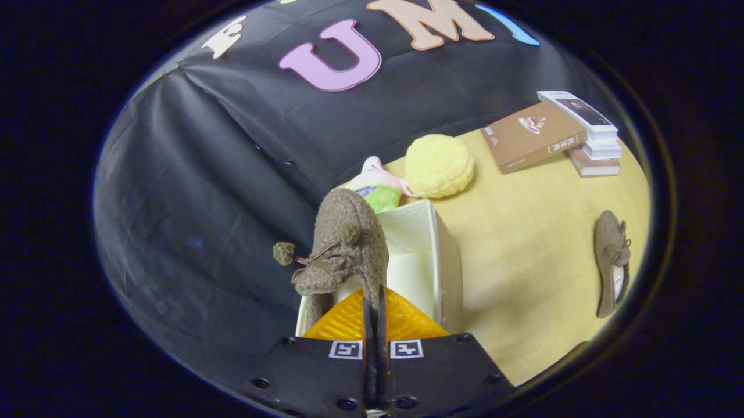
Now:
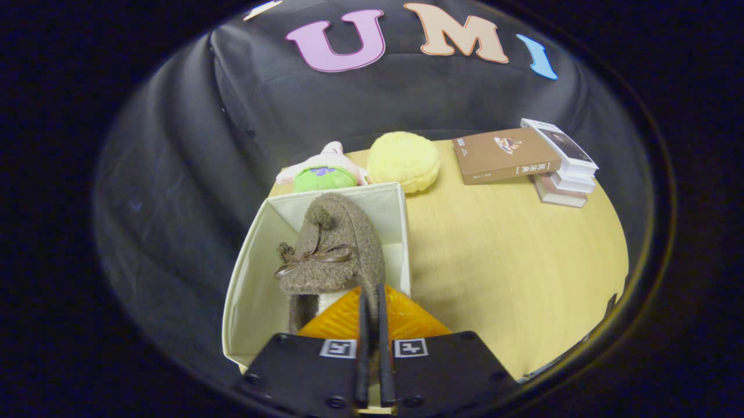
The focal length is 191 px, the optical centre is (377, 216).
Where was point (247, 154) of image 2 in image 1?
[296, 181]
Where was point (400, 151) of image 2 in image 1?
[431, 157]
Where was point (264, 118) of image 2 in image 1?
[299, 146]
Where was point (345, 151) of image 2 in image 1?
[383, 163]
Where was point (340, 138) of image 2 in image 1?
[377, 150]
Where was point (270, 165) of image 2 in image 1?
[321, 190]
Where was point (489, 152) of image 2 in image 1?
[517, 136]
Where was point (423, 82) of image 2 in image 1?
[432, 78]
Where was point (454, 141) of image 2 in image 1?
[483, 131]
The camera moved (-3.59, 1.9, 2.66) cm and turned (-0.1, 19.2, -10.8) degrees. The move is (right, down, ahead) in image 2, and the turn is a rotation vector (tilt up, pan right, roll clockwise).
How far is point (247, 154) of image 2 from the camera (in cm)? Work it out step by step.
In image 1: (296, 181)
Lens distortion: too large to triangulate
Depth: about 58.8 cm
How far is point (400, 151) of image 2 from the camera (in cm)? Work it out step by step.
In image 1: (431, 157)
Lens distortion: too large to triangulate
Depth: about 36.0 cm
